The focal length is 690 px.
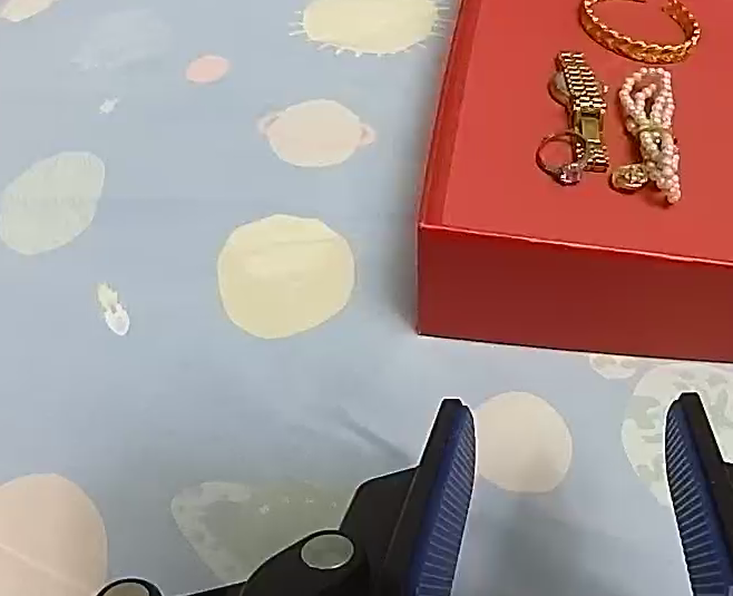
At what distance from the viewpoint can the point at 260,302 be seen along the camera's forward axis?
21.3 cm

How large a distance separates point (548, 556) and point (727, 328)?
3.21 inches

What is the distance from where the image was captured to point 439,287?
0.598ft

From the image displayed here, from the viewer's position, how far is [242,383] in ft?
0.648

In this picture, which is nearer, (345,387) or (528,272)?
(528,272)

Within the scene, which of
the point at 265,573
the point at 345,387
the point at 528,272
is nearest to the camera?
the point at 265,573

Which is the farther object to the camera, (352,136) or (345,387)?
(352,136)

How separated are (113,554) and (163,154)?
0.144 metres

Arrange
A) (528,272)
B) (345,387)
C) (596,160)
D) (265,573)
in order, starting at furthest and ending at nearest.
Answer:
(596,160), (345,387), (528,272), (265,573)

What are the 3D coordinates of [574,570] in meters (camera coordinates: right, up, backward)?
(0.049, -0.071, -0.162)

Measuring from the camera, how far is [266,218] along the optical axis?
0.759 feet

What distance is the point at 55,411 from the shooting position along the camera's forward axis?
0.637ft

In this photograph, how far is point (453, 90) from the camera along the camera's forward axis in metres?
0.218

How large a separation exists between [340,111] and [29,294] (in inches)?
5.29

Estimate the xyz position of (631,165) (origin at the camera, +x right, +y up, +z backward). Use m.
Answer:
(0.094, 0.048, -0.233)

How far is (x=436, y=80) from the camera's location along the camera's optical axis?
27.0cm

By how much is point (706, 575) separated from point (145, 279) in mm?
188

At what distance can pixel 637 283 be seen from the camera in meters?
0.165

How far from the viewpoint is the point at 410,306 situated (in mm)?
210

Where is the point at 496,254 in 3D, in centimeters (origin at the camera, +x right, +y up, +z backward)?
(3.2, 1.1, -16.6)

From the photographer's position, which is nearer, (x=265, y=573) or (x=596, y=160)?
(x=265, y=573)

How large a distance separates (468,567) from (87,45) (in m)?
0.275

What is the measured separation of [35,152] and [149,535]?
163 millimetres
